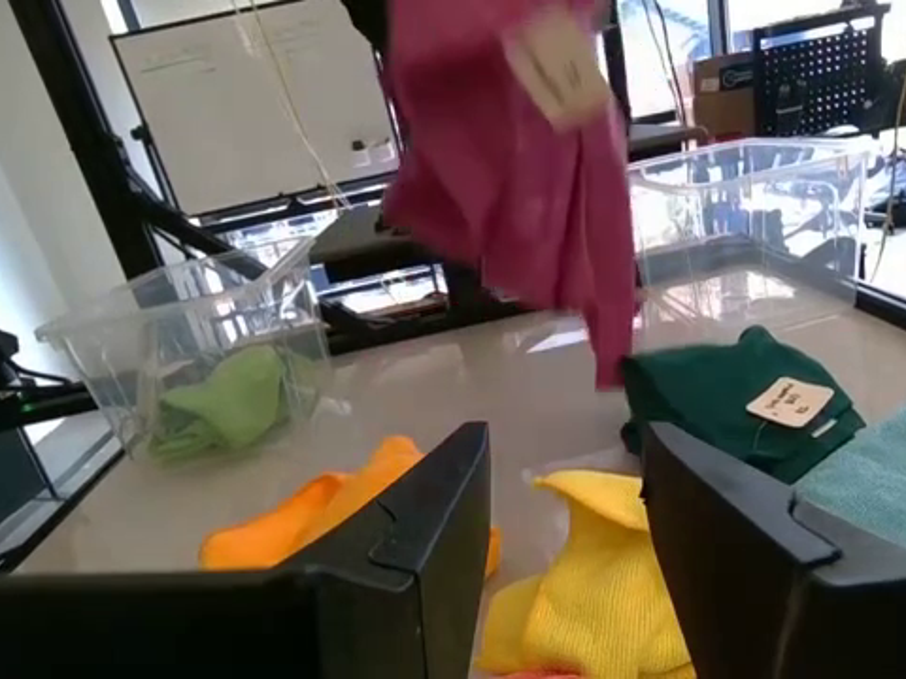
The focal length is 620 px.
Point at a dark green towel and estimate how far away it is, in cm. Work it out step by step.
Pixel: (740, 408)
Opposite edges: (625, 375), (863, 421)
Apparent span = sqrt((863 - 625)**2 + (421 - 375)**2) = 242 px
Real span ~ 14.2 cm
Distance from the camera = focal length * real span / apparent span = 620 * 14.2 / 242 = 36.4 cm
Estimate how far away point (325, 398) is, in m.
0.63
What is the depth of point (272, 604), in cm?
3.7
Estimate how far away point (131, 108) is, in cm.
323.0
